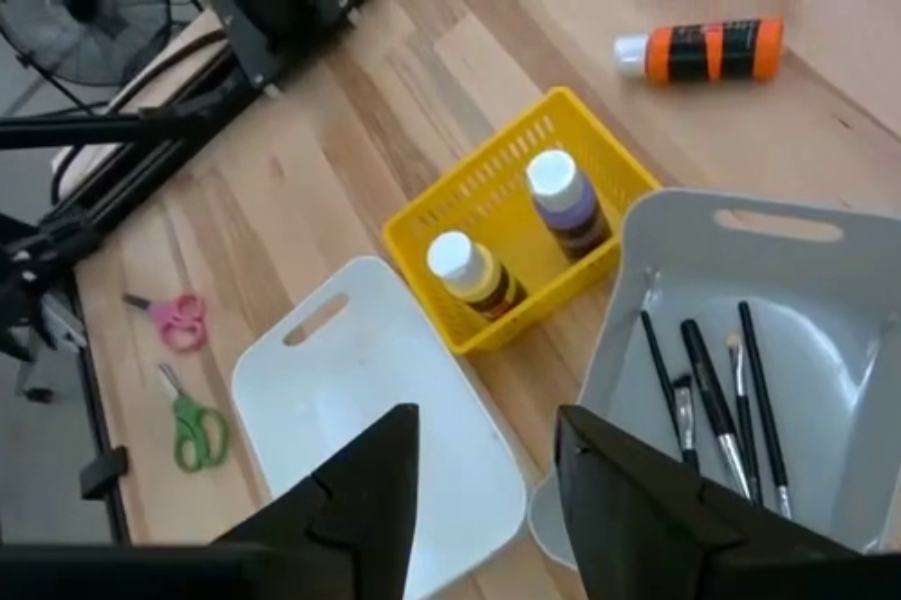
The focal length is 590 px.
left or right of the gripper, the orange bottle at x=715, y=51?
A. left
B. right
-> B.
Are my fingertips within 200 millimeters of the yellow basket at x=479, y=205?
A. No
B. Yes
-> A.
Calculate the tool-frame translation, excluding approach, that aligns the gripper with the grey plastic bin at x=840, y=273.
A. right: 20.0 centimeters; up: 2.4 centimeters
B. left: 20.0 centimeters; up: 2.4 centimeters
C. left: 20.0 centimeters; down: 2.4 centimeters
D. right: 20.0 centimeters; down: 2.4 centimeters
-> D.
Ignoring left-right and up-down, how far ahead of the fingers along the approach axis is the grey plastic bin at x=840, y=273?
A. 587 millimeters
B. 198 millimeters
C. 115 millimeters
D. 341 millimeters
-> B.
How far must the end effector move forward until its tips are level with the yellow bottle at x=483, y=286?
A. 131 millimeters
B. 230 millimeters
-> B.
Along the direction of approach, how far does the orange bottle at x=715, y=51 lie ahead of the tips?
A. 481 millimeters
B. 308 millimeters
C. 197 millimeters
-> B.
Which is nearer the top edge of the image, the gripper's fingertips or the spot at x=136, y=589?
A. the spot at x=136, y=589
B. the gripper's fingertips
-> B.
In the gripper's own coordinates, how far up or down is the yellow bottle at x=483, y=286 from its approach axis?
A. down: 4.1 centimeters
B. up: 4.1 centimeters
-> A.
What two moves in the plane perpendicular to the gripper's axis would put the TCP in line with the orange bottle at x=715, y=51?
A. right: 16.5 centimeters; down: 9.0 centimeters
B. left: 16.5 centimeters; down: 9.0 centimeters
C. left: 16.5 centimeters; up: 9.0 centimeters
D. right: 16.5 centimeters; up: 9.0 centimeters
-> D.
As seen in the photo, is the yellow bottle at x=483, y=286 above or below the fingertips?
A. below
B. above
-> B.
